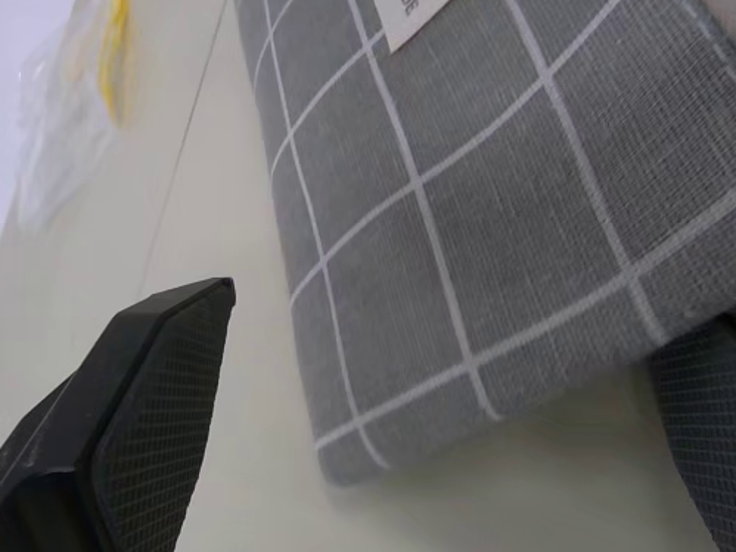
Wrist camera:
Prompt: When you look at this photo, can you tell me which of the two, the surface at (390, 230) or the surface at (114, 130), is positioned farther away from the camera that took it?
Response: The surface at (114, 130) is the more distant one.

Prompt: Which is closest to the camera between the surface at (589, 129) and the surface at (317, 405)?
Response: Should be the surface at (589, 129).

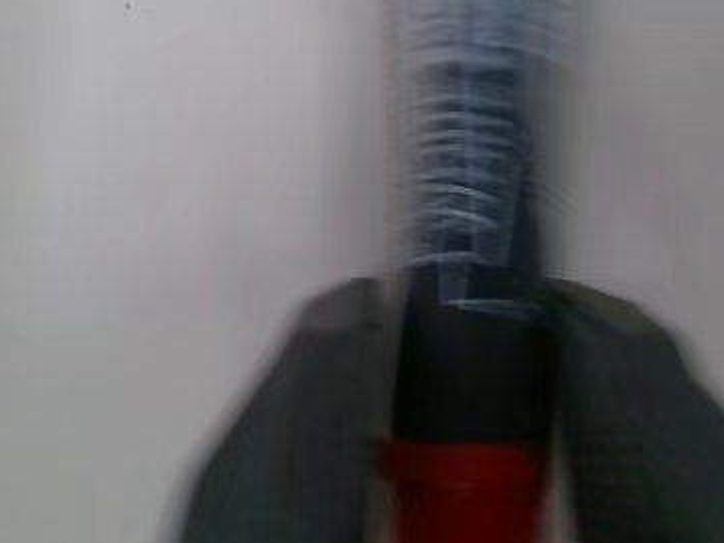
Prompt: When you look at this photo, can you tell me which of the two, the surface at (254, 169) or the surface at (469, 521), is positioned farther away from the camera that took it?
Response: The surface at (254, 169) is the more distant one.

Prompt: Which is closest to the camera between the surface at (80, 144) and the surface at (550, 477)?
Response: Should be the surface at (550, 477).

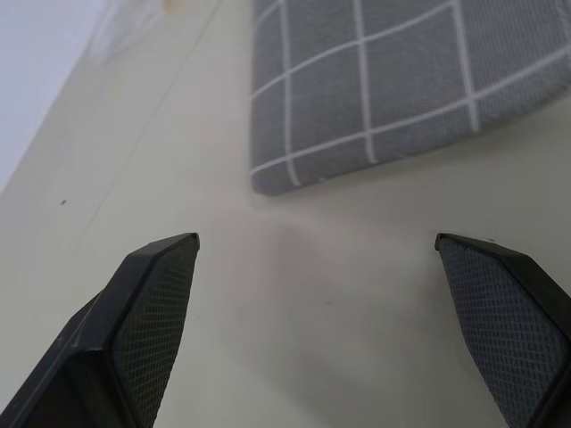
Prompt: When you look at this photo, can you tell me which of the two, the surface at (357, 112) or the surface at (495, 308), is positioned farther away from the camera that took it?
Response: The surface at (357, 112) is the more distant one.

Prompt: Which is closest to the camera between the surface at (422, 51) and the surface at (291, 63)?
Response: Should be the surface at (422, 51).

